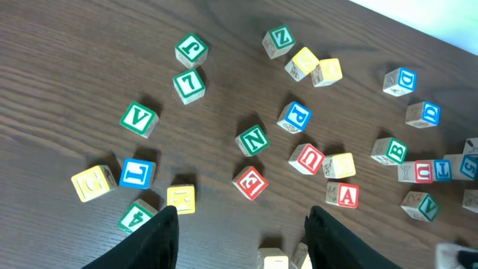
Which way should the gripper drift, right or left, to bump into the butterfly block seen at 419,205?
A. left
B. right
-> B.
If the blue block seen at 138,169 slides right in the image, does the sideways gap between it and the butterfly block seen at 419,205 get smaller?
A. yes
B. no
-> A.
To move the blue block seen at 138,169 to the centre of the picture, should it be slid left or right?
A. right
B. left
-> A.
